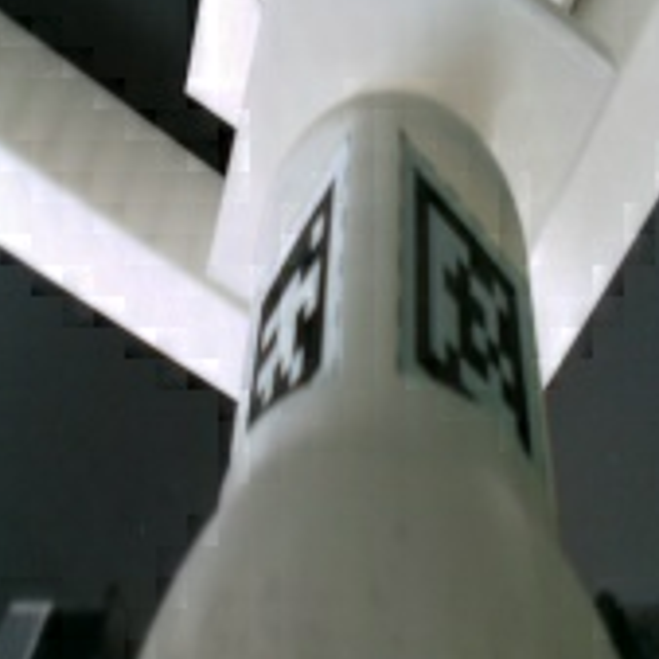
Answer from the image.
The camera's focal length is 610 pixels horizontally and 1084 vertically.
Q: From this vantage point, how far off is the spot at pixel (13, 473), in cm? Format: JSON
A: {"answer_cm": 25.5}
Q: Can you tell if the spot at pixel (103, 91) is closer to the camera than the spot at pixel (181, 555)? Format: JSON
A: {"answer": true}
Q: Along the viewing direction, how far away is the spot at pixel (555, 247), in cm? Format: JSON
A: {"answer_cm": 15.6}
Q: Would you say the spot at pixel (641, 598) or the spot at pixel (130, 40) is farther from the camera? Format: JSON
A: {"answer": "spot at pixel (641, 598)"}
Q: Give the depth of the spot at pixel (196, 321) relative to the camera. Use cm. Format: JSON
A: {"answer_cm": 17.4}
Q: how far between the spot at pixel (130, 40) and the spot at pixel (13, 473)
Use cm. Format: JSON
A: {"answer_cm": 13.6}
